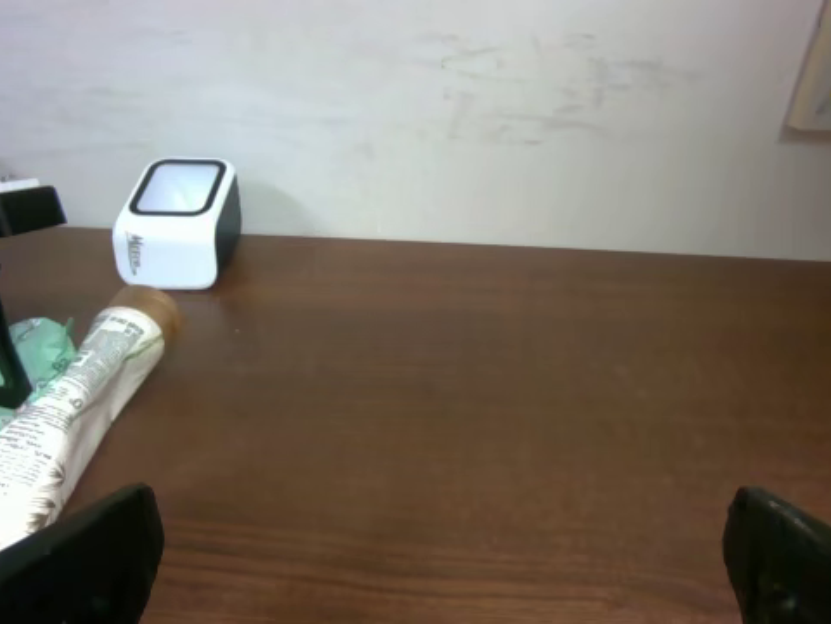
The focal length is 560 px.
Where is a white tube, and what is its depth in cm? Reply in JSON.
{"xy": [0, 496], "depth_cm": 26.5}
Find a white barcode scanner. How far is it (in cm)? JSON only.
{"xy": [177, 226], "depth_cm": 49.0}
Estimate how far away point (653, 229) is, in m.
0.619
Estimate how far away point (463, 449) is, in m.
0.347
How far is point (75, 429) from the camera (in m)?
0.295
